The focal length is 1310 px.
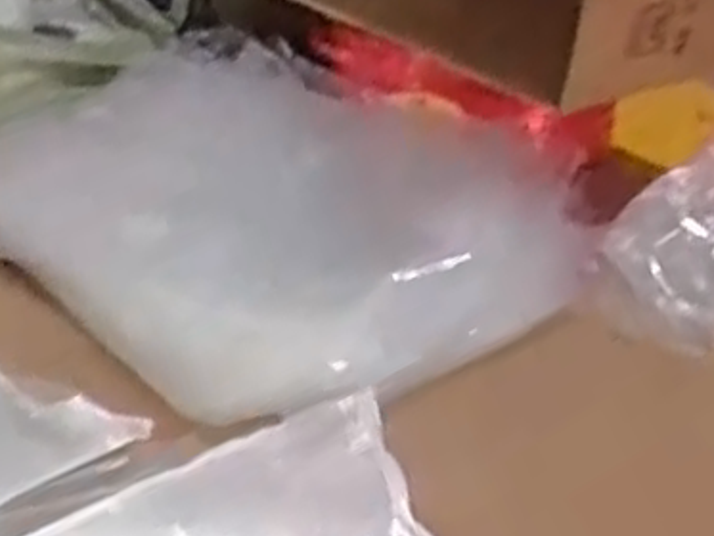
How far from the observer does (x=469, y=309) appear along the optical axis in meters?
0.87

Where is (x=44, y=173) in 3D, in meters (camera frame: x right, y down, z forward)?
(-0.232, -0.070, 0.963)

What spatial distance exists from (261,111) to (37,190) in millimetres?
203

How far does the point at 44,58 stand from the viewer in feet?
3.75

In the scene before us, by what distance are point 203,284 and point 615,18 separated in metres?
0.34

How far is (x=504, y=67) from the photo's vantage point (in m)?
0.98

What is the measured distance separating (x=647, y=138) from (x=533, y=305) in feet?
1.19

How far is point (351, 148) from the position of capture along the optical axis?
1022 millimetres

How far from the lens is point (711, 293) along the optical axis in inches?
36.09

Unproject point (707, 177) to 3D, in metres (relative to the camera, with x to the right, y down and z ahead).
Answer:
(0.263, -0.068, 1.004)

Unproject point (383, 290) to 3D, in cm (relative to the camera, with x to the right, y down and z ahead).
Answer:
(1.8, 1.5, 88.2)

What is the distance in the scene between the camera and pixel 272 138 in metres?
1.03

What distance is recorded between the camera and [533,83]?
95.5 centimetres

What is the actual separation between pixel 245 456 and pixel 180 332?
13.44 inches

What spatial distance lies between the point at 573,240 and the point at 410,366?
0.20m

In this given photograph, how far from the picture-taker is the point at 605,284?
3.093 ft

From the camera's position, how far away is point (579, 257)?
0.95 meters

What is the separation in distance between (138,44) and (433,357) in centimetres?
49.5
